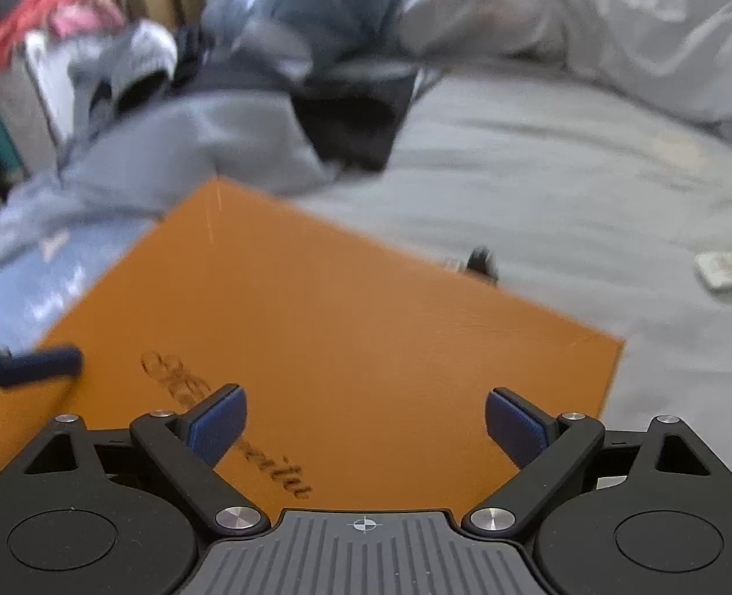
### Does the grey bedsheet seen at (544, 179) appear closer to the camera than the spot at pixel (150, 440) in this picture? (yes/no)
no

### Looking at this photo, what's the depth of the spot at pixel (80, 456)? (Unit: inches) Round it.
It's roughly 3 inches from the lens.

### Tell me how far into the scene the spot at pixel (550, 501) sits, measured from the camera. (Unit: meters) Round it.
Roughly 0.06 meters from the viewpoint.

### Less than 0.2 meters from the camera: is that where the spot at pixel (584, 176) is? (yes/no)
no

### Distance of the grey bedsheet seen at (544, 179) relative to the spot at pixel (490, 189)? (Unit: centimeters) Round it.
I get 7 centimeters.

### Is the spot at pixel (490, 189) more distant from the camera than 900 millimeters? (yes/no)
no

